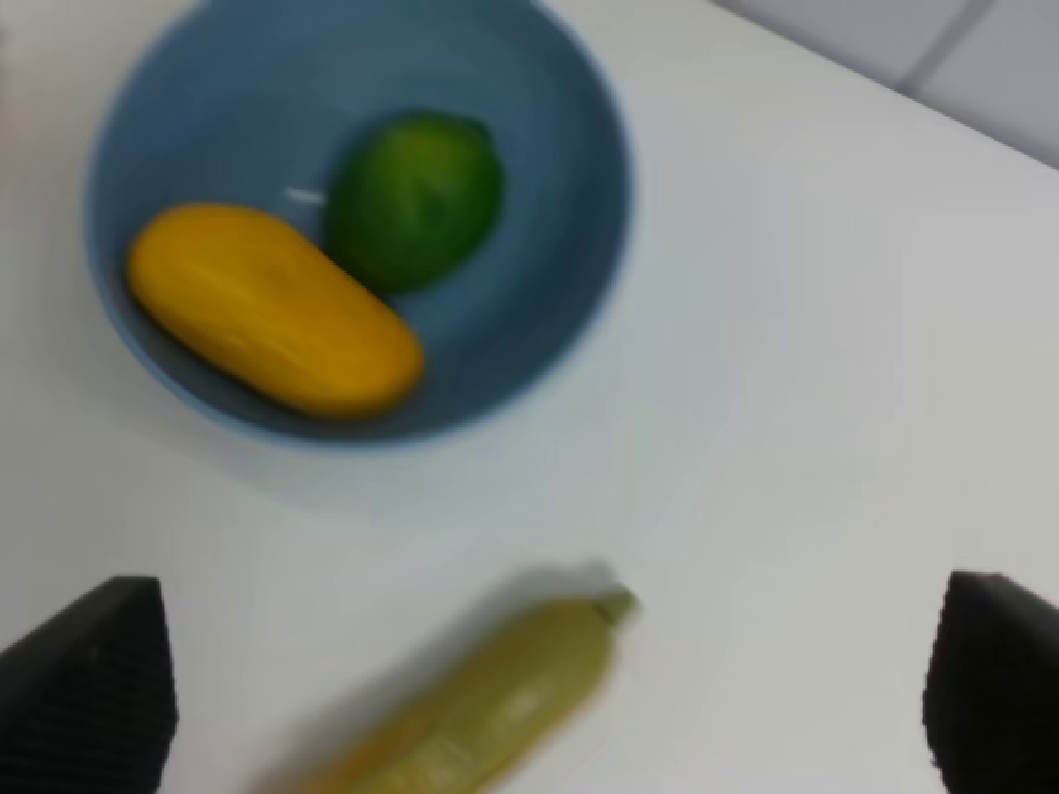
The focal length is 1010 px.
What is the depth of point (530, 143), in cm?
42.3
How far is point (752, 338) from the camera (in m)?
0.450
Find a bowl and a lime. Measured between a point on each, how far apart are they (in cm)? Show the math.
Bowl: pixel (244, 108), depth ≈ 40.4 cm
Lime: pixel (417, 197), depth ≈ 38.6 cm
Offset in the image plane ≈ 8.1 cm
Depth offset = 40.4 - 38.6 = 1.8 cm
Distance = sqrt(offset in the image plane^2 + depth offset^2) = sqrt(8.1^2 + 1.8^2) = 8.3 cm
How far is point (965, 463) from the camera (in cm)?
44.5
